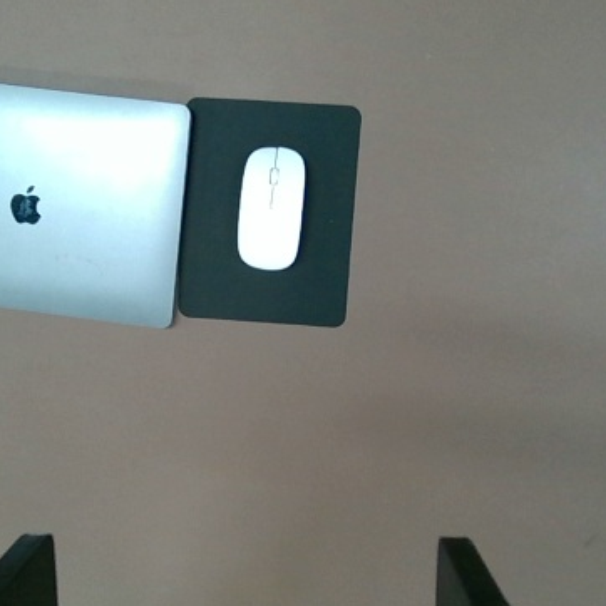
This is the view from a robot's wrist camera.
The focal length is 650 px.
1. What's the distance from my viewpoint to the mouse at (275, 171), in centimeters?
The camera is 60.6 cm from the mouse at (275, 171).
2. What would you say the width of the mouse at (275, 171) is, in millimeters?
About 58 mm across.
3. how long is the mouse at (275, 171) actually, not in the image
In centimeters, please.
Around 11.5 cm, longest side.
